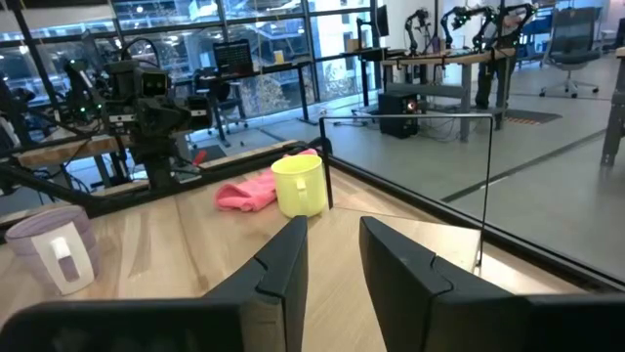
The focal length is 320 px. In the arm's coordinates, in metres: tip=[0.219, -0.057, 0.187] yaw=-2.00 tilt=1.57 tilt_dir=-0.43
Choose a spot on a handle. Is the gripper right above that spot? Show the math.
Handle: pixel (60, 244)
Where the gripper would land: below the picture
Error right in the picture ≈ -0.346 m
Error up in the picture ≈ 0.246 m
Picture right, in the arm's axes = (cos(yaw), sin(yaw)) = (cos(-2.00), sin(-2.00)) = (-0.416, -0.909)
Picture up, in the arm's axes = (-sin(yaw), cos(yaw)) = (0.909, -0.416)
Move = error right × picture right + error up × picture up = -0.346 × (-0.416, -0.909) + 0.246 × (0.909, -0.416) = (0.368, 0.212) m
New position = tip + move = (0.219, -0.057) + (0.368, 0.212) = (0.587, 0.155) m
Length of the move = √(0.368² + 0.212²) = 0.425 m
Lined up (within 0.02 m)? 0.425 ≥ 0.02, so no
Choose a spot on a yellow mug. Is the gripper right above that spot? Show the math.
Yellow mug: pixel (303, 185)
Where the gripper would land: below the picture
Error right in the picture ≈ -0.038 m
Error up in the picture ≈ 0.365 m
Picture right, in the arm's axes = (cos(yaw), sin(yaw)) = (cos(-2.00), sin(-2.00)) = (-0.416, -0.909)
Picture up, in the arm's axes = (-sin(yaw), cos(yaw)) = (0.909, -0.416)
Move = error right × picture right + error up × picture up = -0.038 × (-0.416, -0.909) + 0.365 × (0.909, -0.416) = (0.348, -0.117) m
New position = tip + move = (0.219, -0.057) + (0.348, -0.117) = (0.567, -0.174) m
Length of the move = √(0.348² + (-0.117)²) = 0.367 m
Lined up (within 0.02 m)? 0.367 ≥ 0.02, so no
